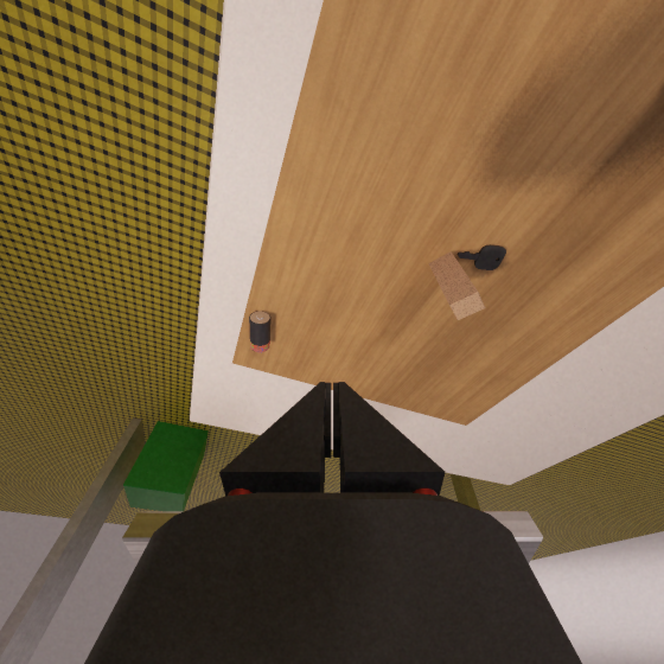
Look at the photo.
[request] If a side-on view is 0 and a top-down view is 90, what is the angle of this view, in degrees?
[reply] ~48 deg.
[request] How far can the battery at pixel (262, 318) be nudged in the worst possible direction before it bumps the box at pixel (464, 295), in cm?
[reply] ~19.5 centimetres.
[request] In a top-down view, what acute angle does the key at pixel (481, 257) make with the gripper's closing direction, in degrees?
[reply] ~7 deg.
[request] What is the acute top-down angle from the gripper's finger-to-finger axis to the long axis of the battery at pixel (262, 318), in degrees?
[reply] ~80 deg.
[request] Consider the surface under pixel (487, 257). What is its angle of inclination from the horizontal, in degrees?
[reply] ~0 deg.
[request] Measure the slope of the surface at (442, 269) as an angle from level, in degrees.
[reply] ~90 deg.
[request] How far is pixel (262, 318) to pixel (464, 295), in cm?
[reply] ~22.4 centimetres.
